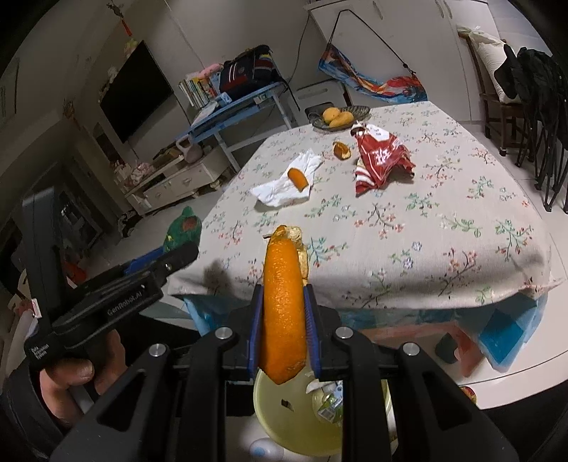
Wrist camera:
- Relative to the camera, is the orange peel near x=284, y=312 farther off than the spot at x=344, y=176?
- No.
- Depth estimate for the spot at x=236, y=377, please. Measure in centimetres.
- Approximately 6.0 cm.
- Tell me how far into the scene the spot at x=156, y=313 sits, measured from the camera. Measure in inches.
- Approximately 20.6 in.
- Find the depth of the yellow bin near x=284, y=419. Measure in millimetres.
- Approximately 292 mm.
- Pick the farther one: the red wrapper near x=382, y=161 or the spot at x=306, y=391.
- The spot at x=306, y=391.
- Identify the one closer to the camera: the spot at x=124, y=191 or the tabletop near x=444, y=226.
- The tabletop near x=444, y=226.
